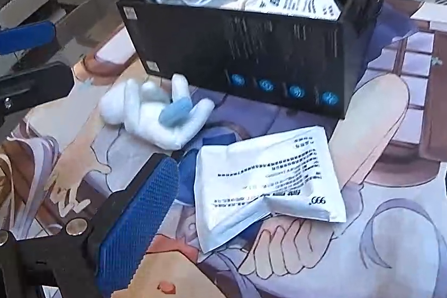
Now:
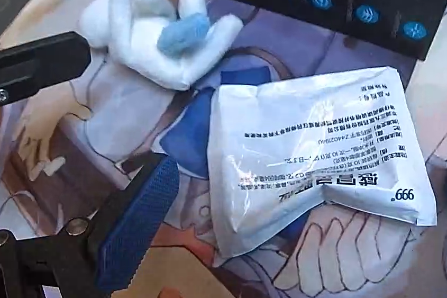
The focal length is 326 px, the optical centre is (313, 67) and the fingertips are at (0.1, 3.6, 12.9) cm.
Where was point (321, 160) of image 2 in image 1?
[267, 187]
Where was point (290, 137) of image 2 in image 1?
[247, 174]
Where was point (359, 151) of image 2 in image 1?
[291, 179]
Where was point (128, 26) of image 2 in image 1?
[138, 110]
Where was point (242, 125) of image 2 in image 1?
[216, 169]
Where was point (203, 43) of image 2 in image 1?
[188, 117]
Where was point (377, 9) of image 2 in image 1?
[303, 87]
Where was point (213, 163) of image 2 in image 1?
[197, 194]
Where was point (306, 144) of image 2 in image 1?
[258, 178]
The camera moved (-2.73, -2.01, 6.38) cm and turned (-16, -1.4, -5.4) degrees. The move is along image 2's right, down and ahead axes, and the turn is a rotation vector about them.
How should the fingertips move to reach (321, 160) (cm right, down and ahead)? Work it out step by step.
In image 1: (267, 187)
Lens distortion: too large to triangulate
Depth ≈ 11.2 cm
Right of the camera = (x − centre x) × depth / focal length = (321 − 313) × 11.2 / 326 = 0.3 cm
Down from the camera = (y − centre y) × depth / focal length = (160 − 67) × 11.2 / 326 = 3.2 cm
Offset = (right, down, depth) − fingertips = (0.3, 3.2, 11.2) − (0.1, 3.6, 12.9) = (0.2, -0.4, -1.7) cm
Would closing now pinch that exact spot? yes
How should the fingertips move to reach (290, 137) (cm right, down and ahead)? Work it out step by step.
In image 1: (247, 174)
Lens distortion: too large to triangulate
Depth ≈ 11.9 cm
Right of the camera = (x − centre x) × depth / focal length = (290 − 313) × 11.9 / 326 = -0.8 cm
Down from the camera = (y − centre y) × depth / focal length = (137 − 67) × 11.9 / 326 = 2.6 cm
Offset = (right, down, depth) − fingertips = (-0.8, 2.6, 11.9) − (0.1, 3.6, 12.9) = (-0.9, -1.0, -1.0) cm
Would closing now pinch that exact spot? maybe
